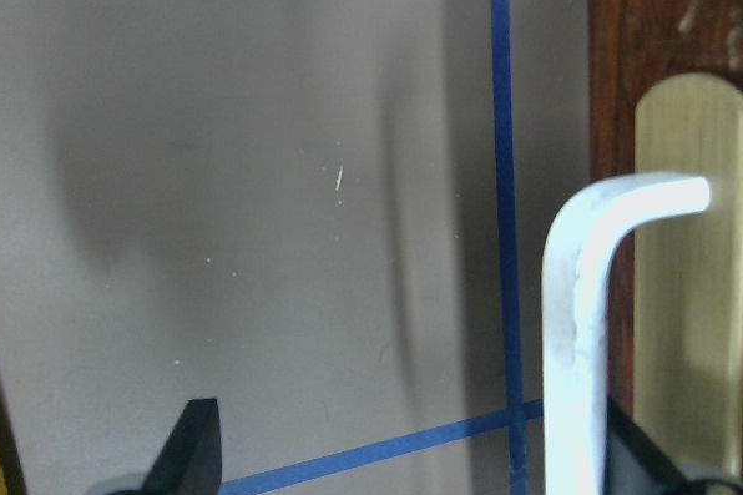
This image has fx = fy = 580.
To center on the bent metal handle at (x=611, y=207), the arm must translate right.
